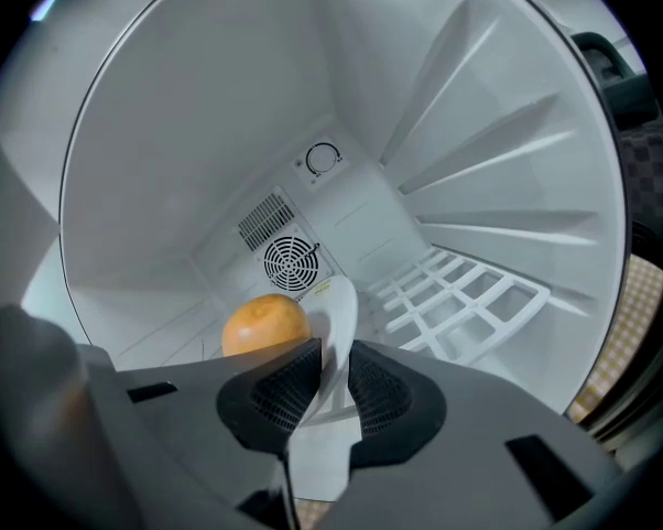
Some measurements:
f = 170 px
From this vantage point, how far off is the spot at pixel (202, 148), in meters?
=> 0.107 m
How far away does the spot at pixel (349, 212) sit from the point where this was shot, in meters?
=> 0.213 m
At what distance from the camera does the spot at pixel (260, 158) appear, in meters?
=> 0.171 m
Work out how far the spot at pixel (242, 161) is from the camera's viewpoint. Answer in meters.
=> 0.158 m
